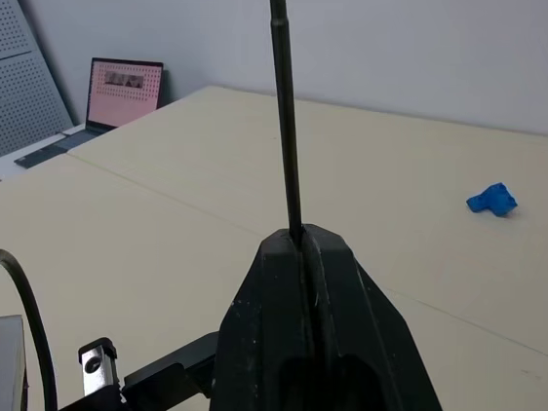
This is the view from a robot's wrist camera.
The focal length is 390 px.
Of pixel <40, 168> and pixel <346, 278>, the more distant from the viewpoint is pixel <40, 168>.
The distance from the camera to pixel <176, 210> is 50 cm.
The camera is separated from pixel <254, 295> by 7 cm.
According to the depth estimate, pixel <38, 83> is 128 cm from the camera.
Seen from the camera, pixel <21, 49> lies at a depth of 121 cm.
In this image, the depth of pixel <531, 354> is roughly 29 cm.
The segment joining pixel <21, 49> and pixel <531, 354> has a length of 150 cm.
